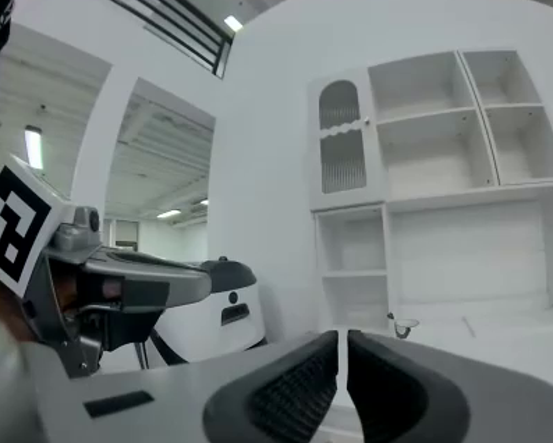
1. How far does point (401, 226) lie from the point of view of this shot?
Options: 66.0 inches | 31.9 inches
31.9 inches
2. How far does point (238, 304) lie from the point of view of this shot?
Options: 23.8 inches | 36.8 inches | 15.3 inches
36.8 inches
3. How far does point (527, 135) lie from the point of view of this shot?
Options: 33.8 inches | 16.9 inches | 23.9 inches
16.9 inches
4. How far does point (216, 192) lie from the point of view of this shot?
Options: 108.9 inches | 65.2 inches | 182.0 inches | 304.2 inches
65.2 inches
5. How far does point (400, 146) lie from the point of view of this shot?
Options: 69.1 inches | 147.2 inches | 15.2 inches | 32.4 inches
32.4 inches
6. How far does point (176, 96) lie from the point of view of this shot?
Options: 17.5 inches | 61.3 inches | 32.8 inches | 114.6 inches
61.3 inches
